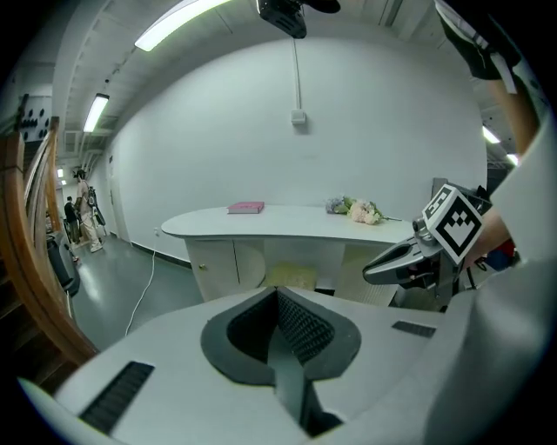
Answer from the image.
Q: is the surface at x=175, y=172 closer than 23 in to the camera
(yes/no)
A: no
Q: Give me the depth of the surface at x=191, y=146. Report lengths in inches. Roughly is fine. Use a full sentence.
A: Looking through the camera, the surface at x=191, y=146 is about 37 in away.
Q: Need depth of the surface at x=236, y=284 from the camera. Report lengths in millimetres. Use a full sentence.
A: The depth of the surface at x=236, y=284 is 520 mm.
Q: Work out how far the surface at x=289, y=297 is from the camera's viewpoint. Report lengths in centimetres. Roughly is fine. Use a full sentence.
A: The z-distance from the camera to the surface at x=289, y=297 is 9 cm.
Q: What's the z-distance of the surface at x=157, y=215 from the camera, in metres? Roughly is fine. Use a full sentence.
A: Looking through the camera, the surface at x=157, y=215 is about 1.23 m away.
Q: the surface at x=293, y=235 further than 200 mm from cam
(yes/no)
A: yes
